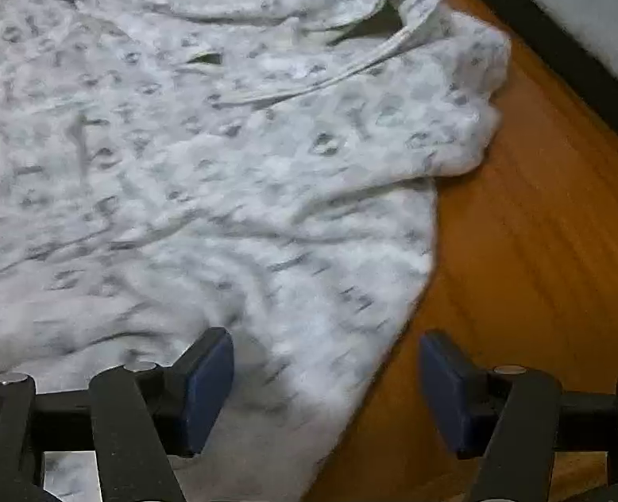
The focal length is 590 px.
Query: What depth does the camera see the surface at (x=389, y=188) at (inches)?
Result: 8.2 inches.
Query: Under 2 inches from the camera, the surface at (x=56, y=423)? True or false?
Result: False.
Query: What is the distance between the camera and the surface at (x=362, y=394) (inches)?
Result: 6.4 inches.
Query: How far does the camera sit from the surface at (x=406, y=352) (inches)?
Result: 6.9 inches.
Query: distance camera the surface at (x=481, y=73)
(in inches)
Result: 10.2 inches.
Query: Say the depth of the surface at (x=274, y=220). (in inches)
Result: 7.8 inches.
